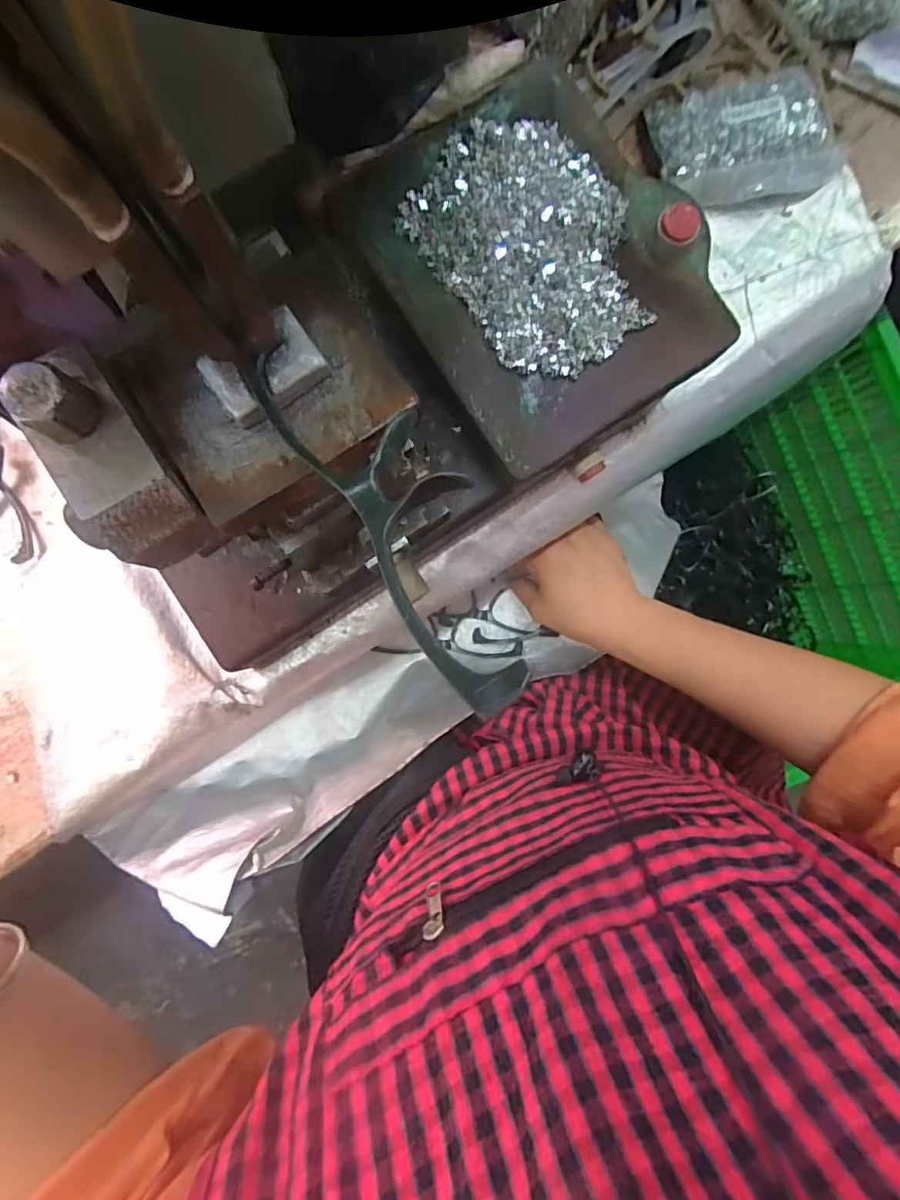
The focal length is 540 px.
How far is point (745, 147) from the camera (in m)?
0.365
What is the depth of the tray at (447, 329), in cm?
30.6
